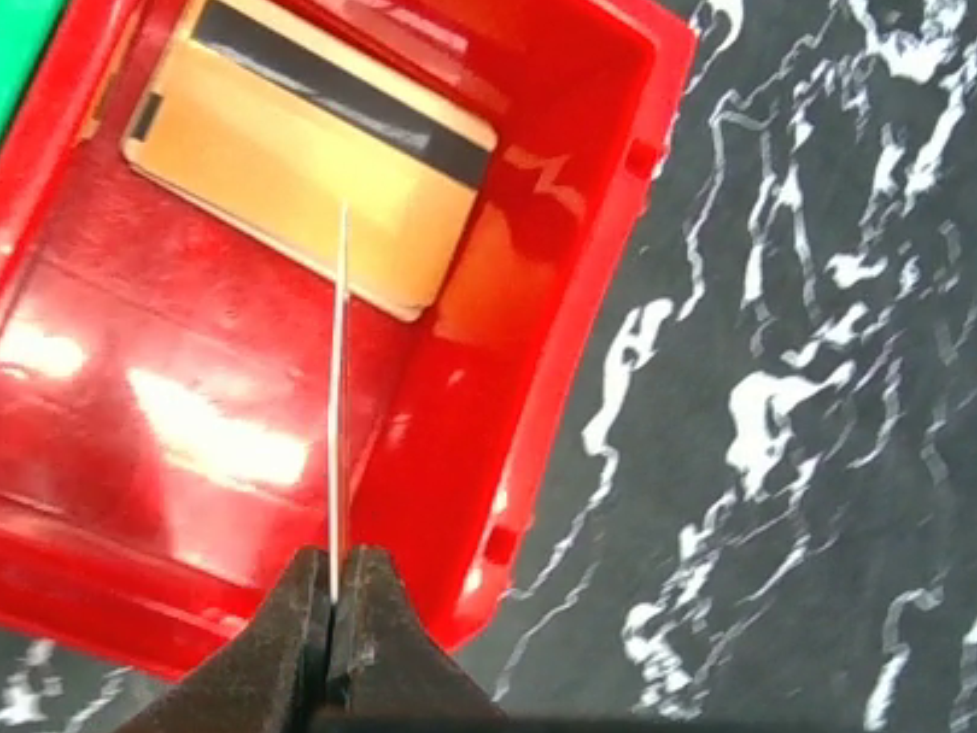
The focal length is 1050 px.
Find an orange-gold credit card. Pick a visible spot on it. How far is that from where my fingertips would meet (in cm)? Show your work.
Where the fingertips would meet: at (337, 569), depth ≈ 14.9 cm
Orange-gold credit card: at (281, 131), depth ≈ 27.0 cm
Ahead = object depth − fingertip depth = 27.0 − 14.9 = 12.1 cm
Right of the fingertips ≈ -2.1 cm
Down from the fingertips ≈ -9.8 cm
Straight-line distance = √(ahead² + right² + down²) = √(12.1² + (-2.1)² + (-9.8)²) = 15.7 cm
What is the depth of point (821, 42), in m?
0.34
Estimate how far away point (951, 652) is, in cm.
36.5
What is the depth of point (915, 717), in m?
0.36
